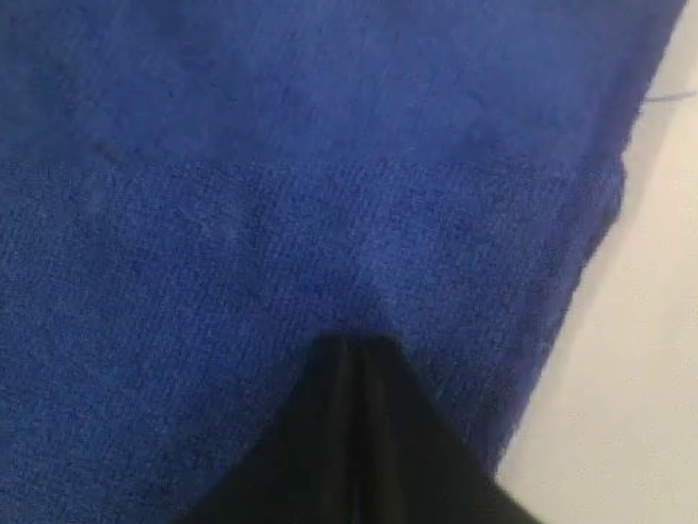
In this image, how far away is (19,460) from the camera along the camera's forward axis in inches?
4.57

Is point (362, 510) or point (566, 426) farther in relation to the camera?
point (566, 426)

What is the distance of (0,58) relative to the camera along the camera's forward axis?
0.121m

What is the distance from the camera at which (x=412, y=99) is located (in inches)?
4.70

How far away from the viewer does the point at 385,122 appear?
0.119 metres

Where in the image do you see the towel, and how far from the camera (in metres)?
(212,135), 0.120 metres

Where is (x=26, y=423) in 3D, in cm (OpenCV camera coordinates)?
(-5.1, 2.5, 11.7)

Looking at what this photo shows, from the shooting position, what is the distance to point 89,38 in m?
0.121

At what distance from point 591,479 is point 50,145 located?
0.354 feet

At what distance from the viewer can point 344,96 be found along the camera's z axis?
12.0cm

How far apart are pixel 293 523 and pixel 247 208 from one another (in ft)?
0.200

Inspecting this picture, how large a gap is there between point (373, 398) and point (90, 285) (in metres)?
0.053

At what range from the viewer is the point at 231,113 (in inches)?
4.73

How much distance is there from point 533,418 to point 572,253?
0.030 metres

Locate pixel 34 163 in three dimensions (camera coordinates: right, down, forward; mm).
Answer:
(-53, -17, 120)

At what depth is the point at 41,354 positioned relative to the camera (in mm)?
118
